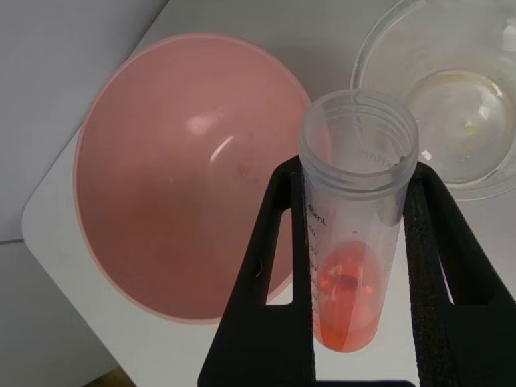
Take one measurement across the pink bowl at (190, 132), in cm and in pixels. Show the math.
True size ~ 14.9 cm
Edges: (119, 290), (236, 39)
Size in the image = sqrt((236 - 119)**2 + (290 - 39)**2) = 277 px
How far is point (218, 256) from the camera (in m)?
0.275
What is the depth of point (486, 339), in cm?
7.1
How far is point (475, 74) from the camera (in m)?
0.255
